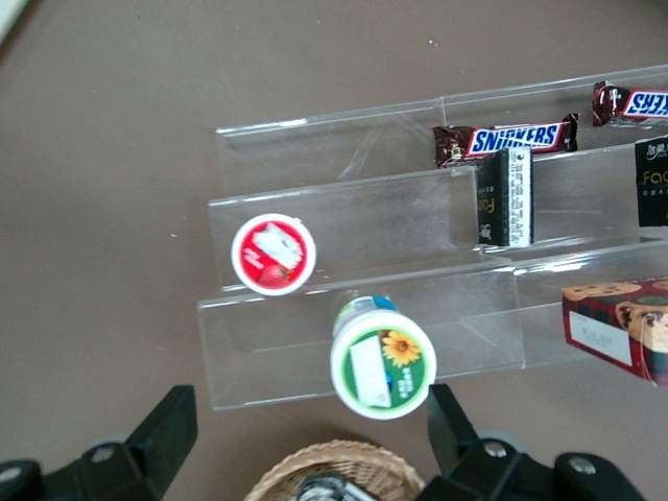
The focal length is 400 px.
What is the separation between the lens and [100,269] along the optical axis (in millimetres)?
432

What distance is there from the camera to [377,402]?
20.5 cm

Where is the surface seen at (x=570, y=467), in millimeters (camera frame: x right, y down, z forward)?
(52, 48, 89)

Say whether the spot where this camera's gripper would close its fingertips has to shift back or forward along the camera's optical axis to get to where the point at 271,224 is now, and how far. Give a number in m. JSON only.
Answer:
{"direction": "forward", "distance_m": 0.109}

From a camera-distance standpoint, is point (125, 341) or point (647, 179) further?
point (125, 341)

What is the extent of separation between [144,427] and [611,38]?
55.7cm

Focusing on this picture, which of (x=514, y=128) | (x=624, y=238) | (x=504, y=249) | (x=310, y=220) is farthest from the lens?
(x=624, y=238)

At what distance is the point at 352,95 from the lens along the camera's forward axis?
43.3 cm

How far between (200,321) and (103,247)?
0.717 feet

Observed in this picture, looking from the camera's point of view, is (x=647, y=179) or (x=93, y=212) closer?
(x=647, y=179)

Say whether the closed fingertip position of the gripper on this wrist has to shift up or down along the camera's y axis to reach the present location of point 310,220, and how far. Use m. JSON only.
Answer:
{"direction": "up", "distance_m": 0.080}

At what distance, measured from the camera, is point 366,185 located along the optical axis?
351 millimetres

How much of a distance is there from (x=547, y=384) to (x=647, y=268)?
0.670 feet

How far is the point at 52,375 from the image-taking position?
17.06 inches

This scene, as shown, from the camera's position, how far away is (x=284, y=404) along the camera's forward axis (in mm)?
441

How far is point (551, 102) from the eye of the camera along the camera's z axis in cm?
43.7

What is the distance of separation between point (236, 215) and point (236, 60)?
19.5cm

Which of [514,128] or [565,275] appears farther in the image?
[514,128]

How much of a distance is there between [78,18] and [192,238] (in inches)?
10.35

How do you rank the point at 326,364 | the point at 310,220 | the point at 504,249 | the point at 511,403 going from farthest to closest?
the point at 511,403 > the point at 310,220 > the point at 504,249 > the point at 326,364

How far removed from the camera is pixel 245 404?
0.956 feet

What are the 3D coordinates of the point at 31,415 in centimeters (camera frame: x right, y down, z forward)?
(-33.4, 18.0, 43.4)

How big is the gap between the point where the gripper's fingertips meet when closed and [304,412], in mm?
314

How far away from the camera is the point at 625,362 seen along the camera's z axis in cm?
22.8

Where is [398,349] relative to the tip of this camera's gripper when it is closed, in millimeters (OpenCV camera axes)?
(40, -3, 51)

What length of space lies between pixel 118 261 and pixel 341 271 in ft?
0.83

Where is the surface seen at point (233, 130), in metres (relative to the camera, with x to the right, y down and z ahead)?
(-0.113, -0.129, 0.431)
